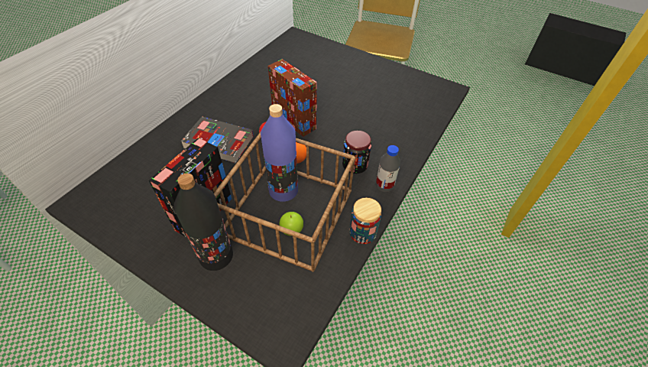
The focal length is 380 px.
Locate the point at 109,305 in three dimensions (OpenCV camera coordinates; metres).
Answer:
(-1.054, 0.599, 1.861)

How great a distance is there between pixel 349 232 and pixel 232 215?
0.33m

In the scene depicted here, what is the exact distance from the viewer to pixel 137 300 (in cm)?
162.5

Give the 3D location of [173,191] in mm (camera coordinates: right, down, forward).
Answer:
(-345, 18, 869)

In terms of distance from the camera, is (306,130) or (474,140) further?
(474,140)

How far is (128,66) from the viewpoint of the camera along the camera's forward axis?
3.664 ft

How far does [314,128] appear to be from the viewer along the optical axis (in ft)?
4.29

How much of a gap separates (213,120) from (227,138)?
10.4 cm

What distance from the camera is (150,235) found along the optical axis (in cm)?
103.1

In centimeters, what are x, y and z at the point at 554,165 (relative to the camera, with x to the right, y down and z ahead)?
(103.9, -8.1, 170.8)

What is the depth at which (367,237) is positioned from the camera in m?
1.00

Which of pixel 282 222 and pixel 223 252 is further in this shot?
pixel 282 222

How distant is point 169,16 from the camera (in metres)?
1.17

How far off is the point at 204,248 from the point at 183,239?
0.583 ft

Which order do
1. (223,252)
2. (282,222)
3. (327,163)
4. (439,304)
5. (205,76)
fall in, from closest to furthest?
(223,252) → (282,222) → (327,163) → (205,76) → (439,304)

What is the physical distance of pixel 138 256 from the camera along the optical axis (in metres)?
0.99

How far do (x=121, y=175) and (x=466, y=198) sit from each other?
1.91 m

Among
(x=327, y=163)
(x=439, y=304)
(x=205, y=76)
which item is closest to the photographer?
(x=327, y=163)

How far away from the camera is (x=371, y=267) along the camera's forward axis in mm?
2024

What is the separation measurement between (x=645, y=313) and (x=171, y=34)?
8.112 ft

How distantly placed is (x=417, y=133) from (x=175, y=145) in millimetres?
819

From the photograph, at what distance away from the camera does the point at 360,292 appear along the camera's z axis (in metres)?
1.93
